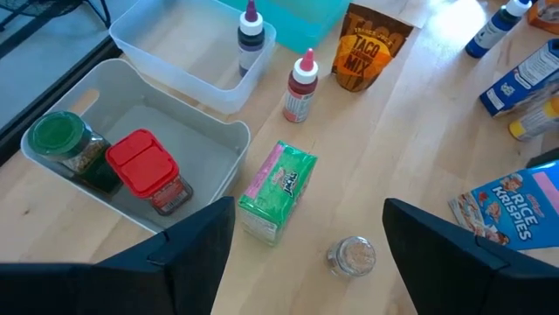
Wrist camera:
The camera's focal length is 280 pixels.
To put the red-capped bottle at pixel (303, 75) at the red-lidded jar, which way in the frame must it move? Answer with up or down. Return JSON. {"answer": "down"}
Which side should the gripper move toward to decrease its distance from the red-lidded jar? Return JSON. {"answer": "left"}
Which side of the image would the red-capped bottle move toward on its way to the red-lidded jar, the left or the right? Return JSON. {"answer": "left"}
